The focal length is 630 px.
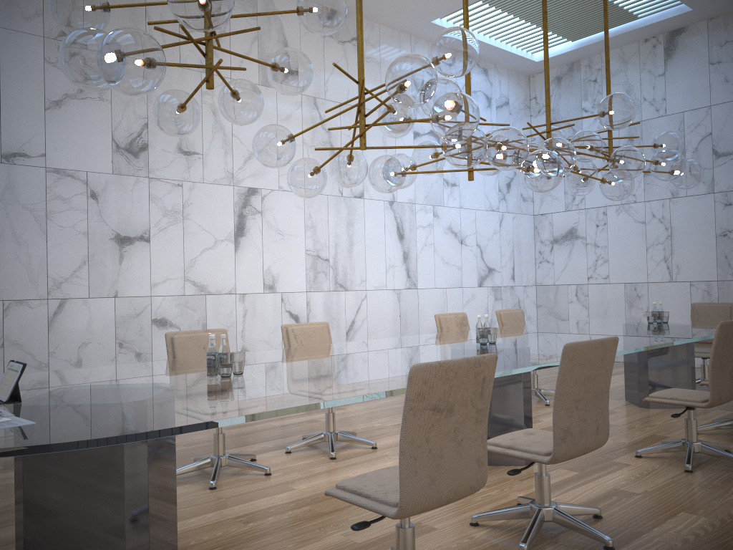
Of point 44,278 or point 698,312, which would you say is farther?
point 698,312

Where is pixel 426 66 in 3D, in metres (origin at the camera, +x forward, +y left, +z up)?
(3.31, -0.31, 1.09)

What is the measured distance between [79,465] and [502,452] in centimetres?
195

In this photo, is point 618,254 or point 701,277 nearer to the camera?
point 701,277

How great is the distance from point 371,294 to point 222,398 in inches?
242

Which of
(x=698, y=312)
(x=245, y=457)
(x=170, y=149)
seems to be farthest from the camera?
(x=698, y=312)

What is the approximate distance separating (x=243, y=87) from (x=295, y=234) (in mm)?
4113

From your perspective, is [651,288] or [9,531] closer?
[9,531]

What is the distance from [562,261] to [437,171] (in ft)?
22.4

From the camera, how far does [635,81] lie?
989cm

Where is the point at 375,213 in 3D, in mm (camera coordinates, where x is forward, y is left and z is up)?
(8793, -124, 858)

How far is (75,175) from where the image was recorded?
20.3ft

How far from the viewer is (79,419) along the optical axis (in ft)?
7.31

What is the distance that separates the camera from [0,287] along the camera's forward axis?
5741 millimetres

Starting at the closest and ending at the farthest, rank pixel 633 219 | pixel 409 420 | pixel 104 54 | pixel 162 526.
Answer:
pixel 409 420 < pixel 104 54 < pixel 162 526 < pixel 633 219

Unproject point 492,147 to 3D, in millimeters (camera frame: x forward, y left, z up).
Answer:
(4022, -800, 810)

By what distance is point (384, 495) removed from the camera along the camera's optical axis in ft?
8.09

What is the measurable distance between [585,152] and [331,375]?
137 inches

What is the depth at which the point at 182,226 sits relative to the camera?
6914 mm

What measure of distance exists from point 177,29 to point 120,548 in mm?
5877

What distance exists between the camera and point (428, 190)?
9.51 meters

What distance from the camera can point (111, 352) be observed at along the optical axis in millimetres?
6367

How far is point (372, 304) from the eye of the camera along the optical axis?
870 centimetres
